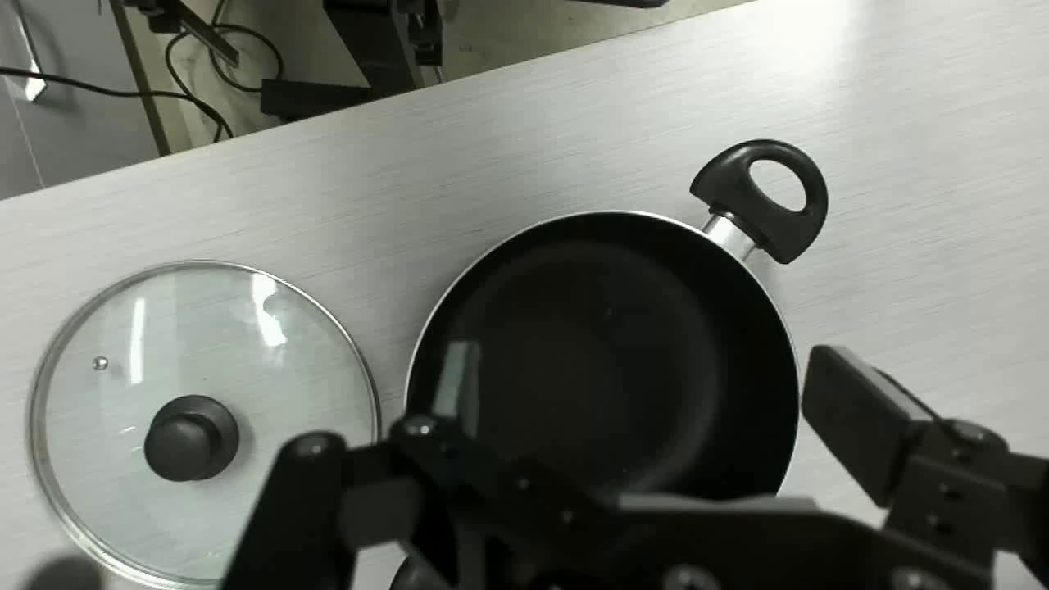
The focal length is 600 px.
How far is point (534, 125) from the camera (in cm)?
45.3
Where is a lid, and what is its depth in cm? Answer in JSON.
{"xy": [206, 419], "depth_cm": 40.2}
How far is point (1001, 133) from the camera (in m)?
0.481
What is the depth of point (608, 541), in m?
0.081
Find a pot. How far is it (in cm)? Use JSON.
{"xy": [591, 329], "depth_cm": 45.4}
